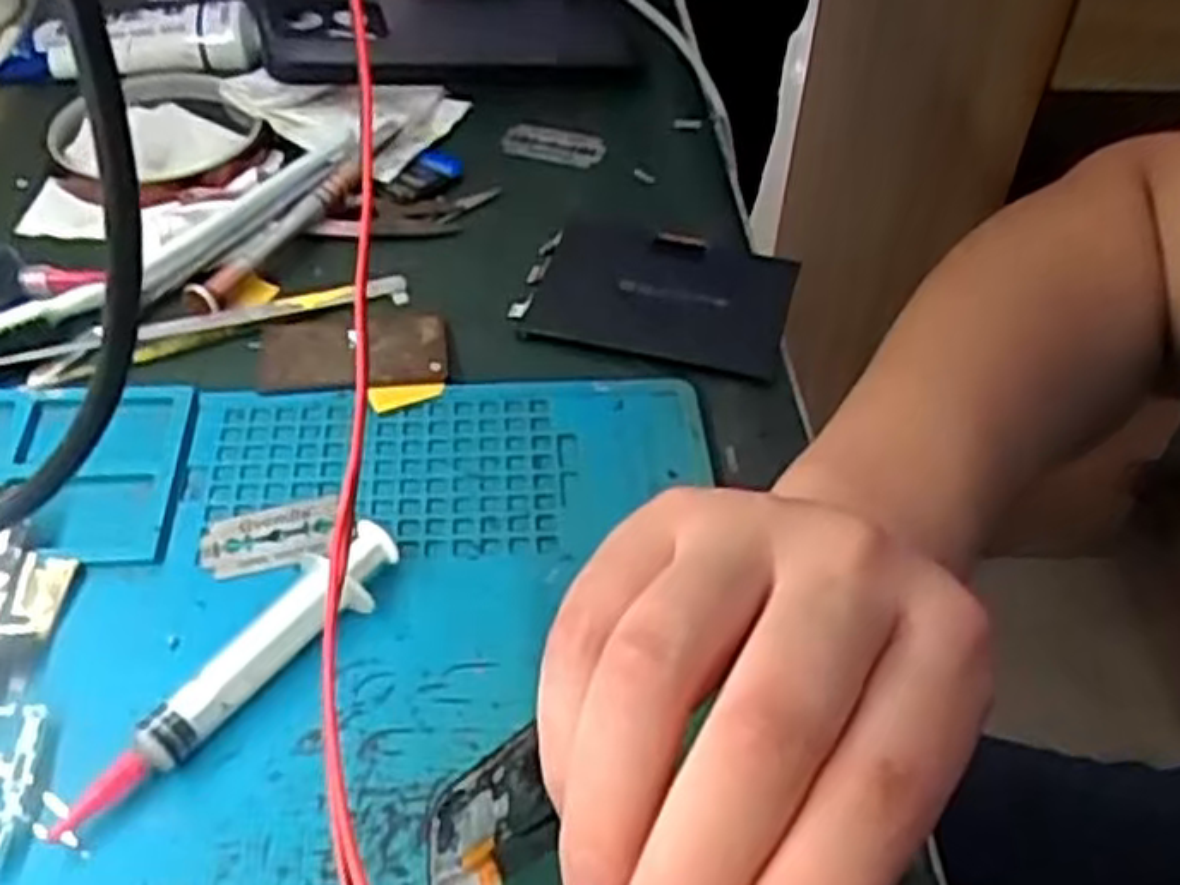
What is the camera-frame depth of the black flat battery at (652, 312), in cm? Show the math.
Edges: (529, 270), (785, 320)
Actual size parallel to the image plane ~ 9.2 cm
Size in the image = sqrt((785 - 529)**2 + (320 - 270)**2) = 261 px
Focal length ~ 1170 px
Distance = focal length * actual size / size in the image = 1170 * 9.2 / 261 = 41.2 cm
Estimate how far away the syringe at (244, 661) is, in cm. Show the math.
Edges: (48, 833), (397, 547)
Actual size parallel to the image plane ~ 11.3 cm
Size in the image = sqrt((397 - 48)**2 + (833 - 547)**2) = 451 px
Distance = focal length * actual size / size in the image = 1170 * 11.3 / 451 = 29.3 cm
